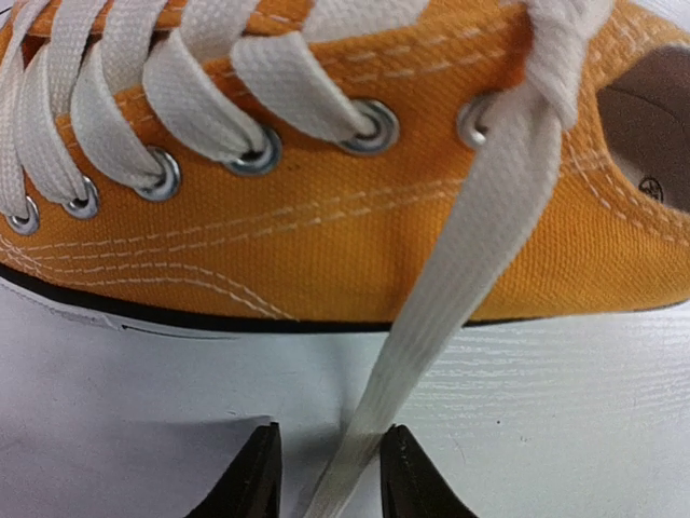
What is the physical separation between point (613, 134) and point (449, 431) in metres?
0.10

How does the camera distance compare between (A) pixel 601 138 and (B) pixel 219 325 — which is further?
(B) pixel 219 325

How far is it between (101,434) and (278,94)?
0.379 feet

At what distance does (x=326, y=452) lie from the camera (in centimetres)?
9.6

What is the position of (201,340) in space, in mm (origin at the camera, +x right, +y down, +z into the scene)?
(-37, 24, 94)

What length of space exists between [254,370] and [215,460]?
0.03m

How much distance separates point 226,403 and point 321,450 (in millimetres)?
30

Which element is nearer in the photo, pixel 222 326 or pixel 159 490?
pixel 222 326

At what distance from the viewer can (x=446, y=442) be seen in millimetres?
97

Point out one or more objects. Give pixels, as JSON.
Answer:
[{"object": "lace", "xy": [474, 239]}]

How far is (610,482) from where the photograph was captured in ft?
0.33

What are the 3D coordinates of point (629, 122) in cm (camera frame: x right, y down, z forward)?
(8.2, -3.6, 7.5)

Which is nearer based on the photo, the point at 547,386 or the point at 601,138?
the point at 601,138

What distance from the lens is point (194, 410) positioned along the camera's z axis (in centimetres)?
9.4

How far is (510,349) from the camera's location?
9.8 centimetres

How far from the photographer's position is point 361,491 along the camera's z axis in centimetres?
9.6

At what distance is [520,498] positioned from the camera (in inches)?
3.89

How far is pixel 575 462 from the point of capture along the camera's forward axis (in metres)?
0.10
